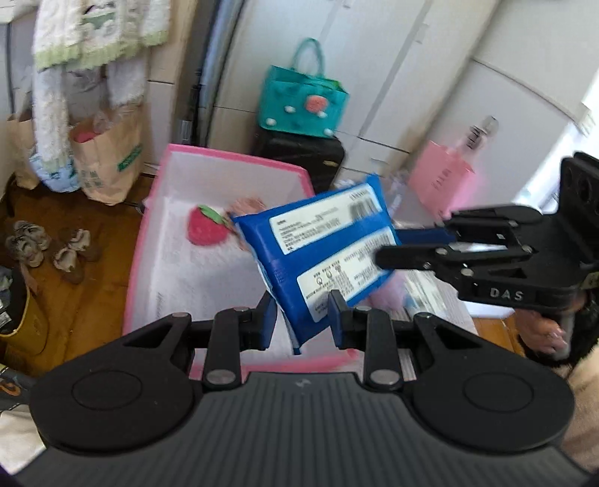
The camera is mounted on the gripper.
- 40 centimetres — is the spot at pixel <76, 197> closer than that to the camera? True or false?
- false
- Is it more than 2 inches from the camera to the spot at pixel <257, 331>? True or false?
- true
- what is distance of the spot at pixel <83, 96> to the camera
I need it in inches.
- 34.6 inches
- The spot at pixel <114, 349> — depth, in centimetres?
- 6.1 centimetres
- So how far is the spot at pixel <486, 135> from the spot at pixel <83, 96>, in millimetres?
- 1801 millimetres
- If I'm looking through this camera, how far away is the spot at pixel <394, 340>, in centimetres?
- 8.0 centimetres
